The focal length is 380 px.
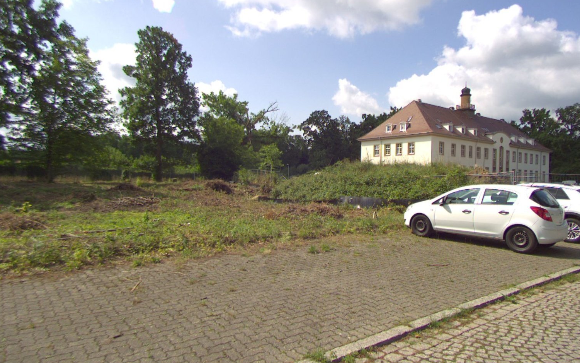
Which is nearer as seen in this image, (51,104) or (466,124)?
(51,104)

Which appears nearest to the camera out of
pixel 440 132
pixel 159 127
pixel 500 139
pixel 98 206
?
pixel 98 206

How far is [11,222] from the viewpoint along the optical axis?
32.0 ft

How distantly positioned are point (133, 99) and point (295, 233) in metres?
49.3

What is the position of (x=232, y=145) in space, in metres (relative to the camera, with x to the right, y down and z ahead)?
(-8.95, -5.36, 59.33)

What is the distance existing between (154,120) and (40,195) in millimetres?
34904

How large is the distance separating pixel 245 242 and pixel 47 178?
38429 millimetres

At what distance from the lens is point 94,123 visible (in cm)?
4157

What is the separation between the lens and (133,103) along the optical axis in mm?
51759

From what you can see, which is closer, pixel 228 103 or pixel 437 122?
pixel 437 122

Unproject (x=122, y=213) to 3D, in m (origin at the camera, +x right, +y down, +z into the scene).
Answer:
(-7.67, 1.43, 17.66)

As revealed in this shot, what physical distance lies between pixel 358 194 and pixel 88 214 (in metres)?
14.4

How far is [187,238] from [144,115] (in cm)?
4788

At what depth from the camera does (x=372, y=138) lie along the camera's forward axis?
74.5 meters

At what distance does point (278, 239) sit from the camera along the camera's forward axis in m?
8.28

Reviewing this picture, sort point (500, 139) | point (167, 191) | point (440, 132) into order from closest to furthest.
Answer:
point (167, 191)
point (440, 132)
point (500, 139)

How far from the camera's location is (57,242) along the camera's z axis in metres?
6.86

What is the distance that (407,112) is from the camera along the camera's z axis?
72.6m

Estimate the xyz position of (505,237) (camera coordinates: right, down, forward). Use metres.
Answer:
(5.00, 1.25, 8.86)

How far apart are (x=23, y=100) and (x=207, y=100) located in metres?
33.4

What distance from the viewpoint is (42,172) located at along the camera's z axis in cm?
4582

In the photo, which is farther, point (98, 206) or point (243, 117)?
point (243, 117)

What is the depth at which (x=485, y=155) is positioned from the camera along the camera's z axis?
2930 inches
